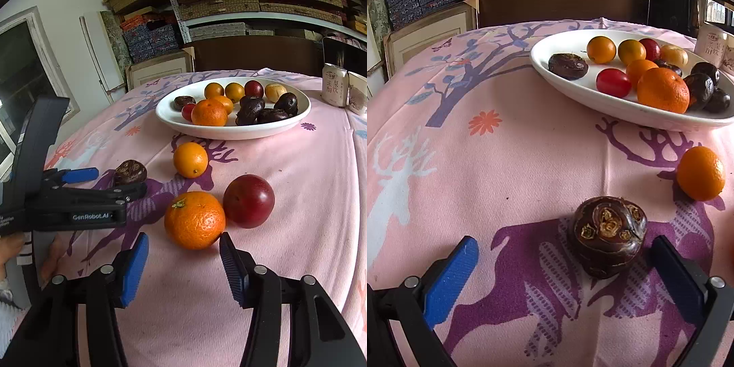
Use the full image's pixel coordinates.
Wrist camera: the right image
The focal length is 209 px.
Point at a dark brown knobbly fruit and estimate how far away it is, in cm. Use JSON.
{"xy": [609, 241], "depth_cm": 9.2}
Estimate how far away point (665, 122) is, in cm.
13.4
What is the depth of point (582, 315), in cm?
9.0
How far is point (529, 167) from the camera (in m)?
0.143
